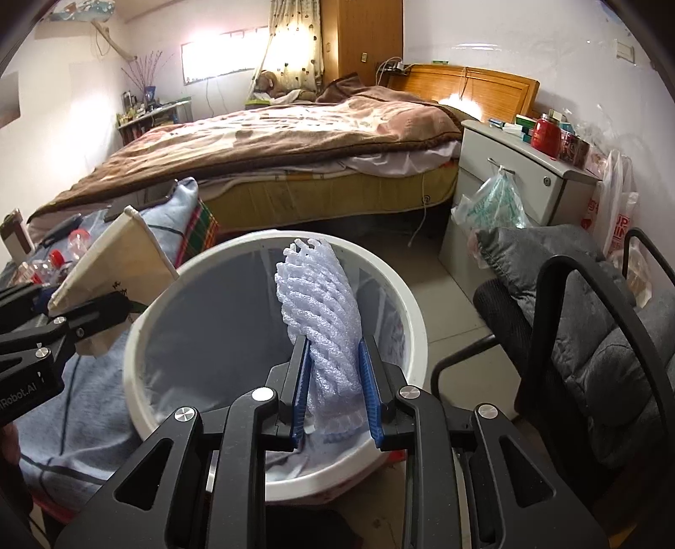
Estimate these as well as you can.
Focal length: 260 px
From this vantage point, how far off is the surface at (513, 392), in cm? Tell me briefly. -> Relative to the camera, the surface at (513, 392) sits at a depth of 58.8 centimeters.
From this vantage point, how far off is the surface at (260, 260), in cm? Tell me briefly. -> Relative to the camera, the surface at (260, 260) sits at a depth of 27.2 centimeters.
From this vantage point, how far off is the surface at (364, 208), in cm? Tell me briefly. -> Relative to the camera, the surface at (364, 208) sits at a depth of 81.3 centimeters.
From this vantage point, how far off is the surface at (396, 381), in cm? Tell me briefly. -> Relative to the camera, the surface at (396, 381) sits at a depth of 8.4 centimeters.
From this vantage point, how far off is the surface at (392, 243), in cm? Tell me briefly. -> Relative to the camera, the surface at (392, 243) sits at a depth of 107.3 centimeters.
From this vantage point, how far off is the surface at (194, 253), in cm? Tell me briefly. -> Relative to the camera, the surface at (194, 253) sits at a depth of 38.1 centimeters.
